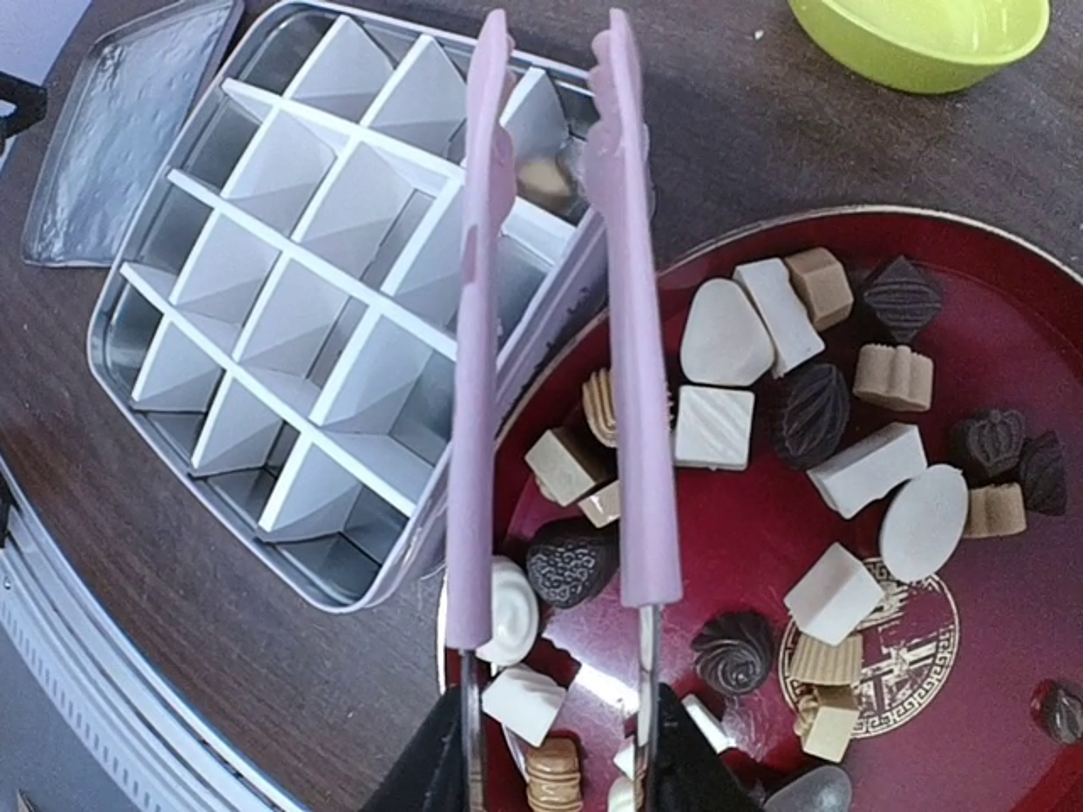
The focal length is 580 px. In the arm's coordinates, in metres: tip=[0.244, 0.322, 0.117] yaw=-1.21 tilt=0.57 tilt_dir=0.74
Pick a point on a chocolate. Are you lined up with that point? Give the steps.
Chocolate: pixel (814, 410)
Spot straight below the gripper: (625, 591)
Error right in the image ≈ 0.063 m
Error up in the image ≈ 0.059 m
Image right, in the arm's axes = (cos(yaw), sin(yaw)) = (cos(-1.21), sin(-1.21)) = (0.353, -0.936)
Image up, in the arm's axes = (-sin(yaw), cos(yaw)) = (0.936, 0.353)
Move = error right · image right + error up · image up = 0.063 · (0.353, -0.936) + 0.059 · (0.936, 0.353) = (0.077, -0.038) m
Goal = tip + move = (0.244, 0.322) + (0.077, -0.038) = (0.321, 0.284) m
Length of the move = √(0.077² + (-0.038)²) = 0.086 m
Lined up (within 0.02 m)? 0.086 ≥ 0.02, so no
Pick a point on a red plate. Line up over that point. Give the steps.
Red plate: pixel (956, 663)
Spot straight below the gripper: (625, 591)
Error right in the image ≈ 0.127 m
Error up in the image ≈ -0.036 m
Image right, in the arm's axes = (cos(yaw), sin(yaw)) = (cos(-1.21), sin(-1.21)) = (0.353, -0.936)
Image up, in the arm's axes = (-sin(yaw), cos(yaw)) = (0.936, 0.353)
Move = error right · image right + error up · image up = 0.127 · (0.353, -0.936) + (-0.036) · (0.936, 0.353) = (0.011, -0.132) m
Goal = tip + move = (0.244, 0.322) + (0.011, -0.132) = (0.255, 0.190) m
Length of the move = √(0.011² + (-0.132)²) = 0.132 m
Already lined up (within 0.02 m)? 0.132 ≥ 0.02, so no
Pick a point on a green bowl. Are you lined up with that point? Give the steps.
Green bowl: pixel (916, 46)
Spot straight below the gripper: (625, 591)
Error right in the image ≈ 0.109 m
Error up in the image ≈ 0.169 m
Image right, in the arm's axes = (cos(yaw), sin(yaw)) = (cos(-1.21), sin(-1.21)) = (0.353, -0.936)
Image up, in the arm's axes = (-sin(yaw), cos(yaw)) = (0.936, 0.353)
Move = error right · image right + error up · image up = 0.109 · (0.353, -0.936) + 0.169 · (0.936, 0.353) = (0.197, -0.042) m
Goal = tip + move = (0.244, 0.322) + (0.197, -0.042) = (0.441, 0.280) m
Length of the move = √(0.197² + (-0.042)²) = 0.201 m
Lined up (within 0.02 m)? 0.201 ≥ 0.02, so no
